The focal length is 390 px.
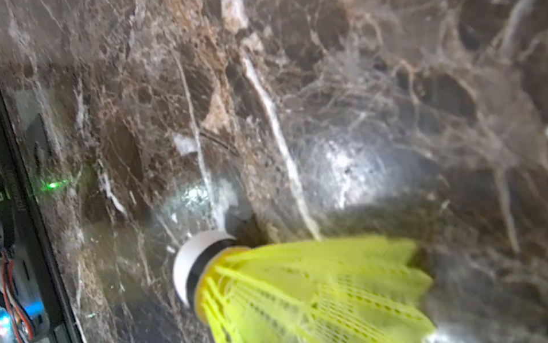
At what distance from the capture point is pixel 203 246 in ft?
0.42

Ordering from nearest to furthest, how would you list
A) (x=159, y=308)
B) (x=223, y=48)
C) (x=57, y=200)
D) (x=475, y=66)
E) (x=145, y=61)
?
(x=475, y=66) → (x=223, y=48) → (x=145, y=61) → (x=159, y=308) → (x=57, y=200)

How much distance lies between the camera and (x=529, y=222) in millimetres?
87

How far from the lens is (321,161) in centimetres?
11.6

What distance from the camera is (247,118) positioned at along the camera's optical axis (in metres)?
0.13

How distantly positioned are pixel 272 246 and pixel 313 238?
0.045ft

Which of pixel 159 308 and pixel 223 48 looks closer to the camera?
pixel 223 48

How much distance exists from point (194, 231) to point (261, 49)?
7.8 cm

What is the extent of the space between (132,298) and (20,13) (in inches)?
7.58

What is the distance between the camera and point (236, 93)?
0.13 metres

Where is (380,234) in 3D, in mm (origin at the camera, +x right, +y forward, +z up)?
(29, 109, -16)

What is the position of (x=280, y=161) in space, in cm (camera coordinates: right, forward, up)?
(0.2, 12.6, 0.3)

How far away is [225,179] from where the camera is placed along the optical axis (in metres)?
0.14

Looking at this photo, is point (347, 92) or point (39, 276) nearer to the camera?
point (347, 92)

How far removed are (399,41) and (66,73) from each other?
19.4 cm

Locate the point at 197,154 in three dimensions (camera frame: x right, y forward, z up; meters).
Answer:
(-0.031, 0.153, 0.006)

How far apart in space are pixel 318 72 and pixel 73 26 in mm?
158

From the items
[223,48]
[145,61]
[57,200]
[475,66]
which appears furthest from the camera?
[57,200]

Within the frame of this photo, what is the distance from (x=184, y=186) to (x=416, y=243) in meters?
0.10

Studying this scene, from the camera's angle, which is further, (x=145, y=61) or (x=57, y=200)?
(x=57, y=200)

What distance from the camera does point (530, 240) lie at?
0.288ft

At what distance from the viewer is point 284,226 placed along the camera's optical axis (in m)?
0.13

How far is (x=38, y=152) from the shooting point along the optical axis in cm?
26.4
